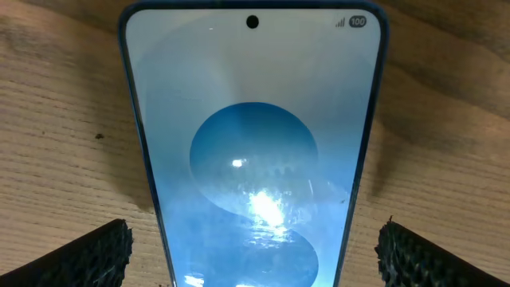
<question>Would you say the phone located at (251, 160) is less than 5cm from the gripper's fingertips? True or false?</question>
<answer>true</answer>
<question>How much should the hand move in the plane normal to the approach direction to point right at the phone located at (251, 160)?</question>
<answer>left 0.1cm; up 2.8cm</answer>
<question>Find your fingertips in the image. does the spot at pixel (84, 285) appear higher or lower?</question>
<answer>lower</answer>
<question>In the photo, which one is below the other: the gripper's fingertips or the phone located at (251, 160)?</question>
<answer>the gripper's fingertips</answer>
